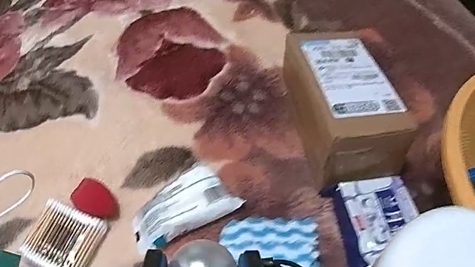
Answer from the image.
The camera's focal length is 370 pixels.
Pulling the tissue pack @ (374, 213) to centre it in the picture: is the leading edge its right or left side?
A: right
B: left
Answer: B: left
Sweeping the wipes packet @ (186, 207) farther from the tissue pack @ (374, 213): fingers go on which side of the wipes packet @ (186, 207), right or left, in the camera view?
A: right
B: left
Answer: A: right
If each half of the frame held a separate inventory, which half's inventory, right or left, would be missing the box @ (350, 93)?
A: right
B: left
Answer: B: left
